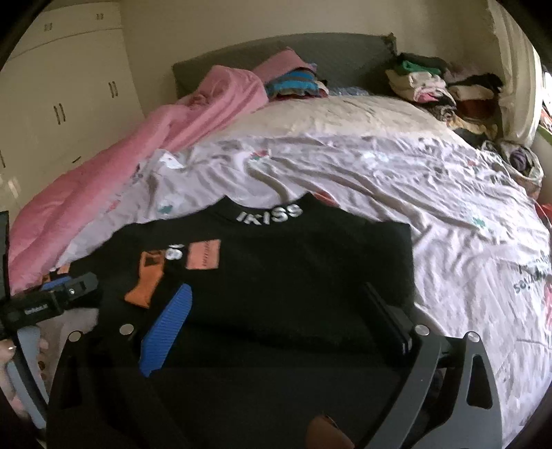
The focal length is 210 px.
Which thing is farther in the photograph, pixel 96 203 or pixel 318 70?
pixel 318 70

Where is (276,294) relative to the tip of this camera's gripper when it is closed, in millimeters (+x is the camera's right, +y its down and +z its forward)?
(1, 31, 76)

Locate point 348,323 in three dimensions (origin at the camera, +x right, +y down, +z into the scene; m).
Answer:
(0.068, 0.089, 0.172)

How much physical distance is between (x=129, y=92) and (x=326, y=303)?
3.01 m

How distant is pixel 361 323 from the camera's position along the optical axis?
0.556 feet

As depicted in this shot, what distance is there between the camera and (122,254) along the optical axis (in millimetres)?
272

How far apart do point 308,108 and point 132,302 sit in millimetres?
1173

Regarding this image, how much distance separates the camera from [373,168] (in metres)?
0.39

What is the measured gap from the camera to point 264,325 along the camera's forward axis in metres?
0.18

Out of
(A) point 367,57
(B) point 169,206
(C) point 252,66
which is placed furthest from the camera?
(C) point 252,66

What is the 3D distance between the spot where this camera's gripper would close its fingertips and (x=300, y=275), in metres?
0.10

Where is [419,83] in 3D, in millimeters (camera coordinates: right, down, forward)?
(997, -986, 938)

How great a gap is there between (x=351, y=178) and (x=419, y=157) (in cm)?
22.3

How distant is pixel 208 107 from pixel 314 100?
0.72 metres

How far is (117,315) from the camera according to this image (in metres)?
0.20

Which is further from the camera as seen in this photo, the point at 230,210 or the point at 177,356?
the point at 230,210

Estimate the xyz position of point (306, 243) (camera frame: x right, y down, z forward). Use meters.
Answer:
(0.039, 0.020, 0.251)

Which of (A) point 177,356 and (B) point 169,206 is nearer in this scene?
(A) point 177,356

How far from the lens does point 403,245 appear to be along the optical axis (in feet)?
0.70

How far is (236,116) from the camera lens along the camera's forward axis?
3.272ft

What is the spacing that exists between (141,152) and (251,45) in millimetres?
1623

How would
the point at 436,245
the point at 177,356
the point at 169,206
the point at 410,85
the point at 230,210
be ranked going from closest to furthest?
the point at 177,356 → the point at 436,245 → the point at 230,210 → the point at 169,206 → the point at 410,85

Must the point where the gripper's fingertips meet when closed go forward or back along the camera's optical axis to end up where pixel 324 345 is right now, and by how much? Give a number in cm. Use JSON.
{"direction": "forward", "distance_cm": 3.1}

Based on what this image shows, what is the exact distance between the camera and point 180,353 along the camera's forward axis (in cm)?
16.9

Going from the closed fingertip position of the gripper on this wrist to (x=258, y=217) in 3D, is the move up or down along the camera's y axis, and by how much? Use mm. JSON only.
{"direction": "up", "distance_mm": 49}

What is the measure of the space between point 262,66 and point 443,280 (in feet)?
6.08

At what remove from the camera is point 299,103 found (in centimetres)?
117.2
